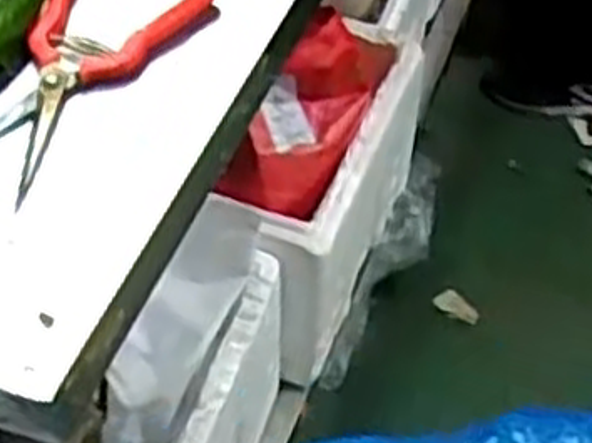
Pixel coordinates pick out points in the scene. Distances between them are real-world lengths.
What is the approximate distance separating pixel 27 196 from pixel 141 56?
0.125 meters

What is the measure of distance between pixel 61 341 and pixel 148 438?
521 millimetres

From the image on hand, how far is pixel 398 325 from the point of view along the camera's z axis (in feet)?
5.282

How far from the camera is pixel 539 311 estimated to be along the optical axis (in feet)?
5.341

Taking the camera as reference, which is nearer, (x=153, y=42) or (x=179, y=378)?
(x=153, y=42)

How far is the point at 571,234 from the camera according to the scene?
1706 mm

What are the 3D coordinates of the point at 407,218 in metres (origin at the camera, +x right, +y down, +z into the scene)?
(0.152, -0.004, 1.561)

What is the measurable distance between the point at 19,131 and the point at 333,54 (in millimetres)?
488

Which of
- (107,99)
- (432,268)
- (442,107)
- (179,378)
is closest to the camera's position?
(107,99)

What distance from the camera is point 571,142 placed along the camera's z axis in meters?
1.824

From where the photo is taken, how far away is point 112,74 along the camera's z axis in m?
0.709

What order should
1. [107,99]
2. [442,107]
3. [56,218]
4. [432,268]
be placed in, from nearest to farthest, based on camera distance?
[56,218] → [107,99] → [432,268] → [442,107]

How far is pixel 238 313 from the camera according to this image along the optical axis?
1.066m

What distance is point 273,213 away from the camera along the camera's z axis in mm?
1087

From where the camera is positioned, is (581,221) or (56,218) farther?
(581,221)

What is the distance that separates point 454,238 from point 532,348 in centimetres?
20.2

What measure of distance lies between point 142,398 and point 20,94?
1.349 feet

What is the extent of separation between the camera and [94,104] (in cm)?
70.9

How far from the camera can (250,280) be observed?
1071 millimetres

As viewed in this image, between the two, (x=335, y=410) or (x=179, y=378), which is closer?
(x=179, y=378)

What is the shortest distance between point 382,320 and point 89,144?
975 millimetres

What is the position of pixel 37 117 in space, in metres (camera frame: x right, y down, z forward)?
(-0.152, -0.062, 0.690)

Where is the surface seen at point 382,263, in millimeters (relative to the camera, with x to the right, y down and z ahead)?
(116, 56, 1544)
